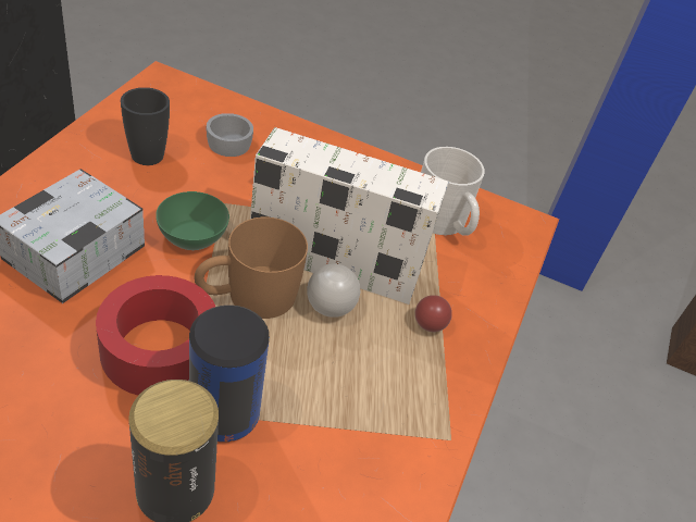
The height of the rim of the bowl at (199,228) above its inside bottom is 0.030 metres.
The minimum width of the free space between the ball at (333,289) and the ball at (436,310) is 0.062 metres.
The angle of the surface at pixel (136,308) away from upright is 0°.
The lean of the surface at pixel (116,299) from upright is 89°.
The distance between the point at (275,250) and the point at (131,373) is 0.216 metres.
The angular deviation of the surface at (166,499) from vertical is 0°.
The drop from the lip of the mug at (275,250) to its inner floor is 0.070 metres.
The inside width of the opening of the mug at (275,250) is 0.078 metres.
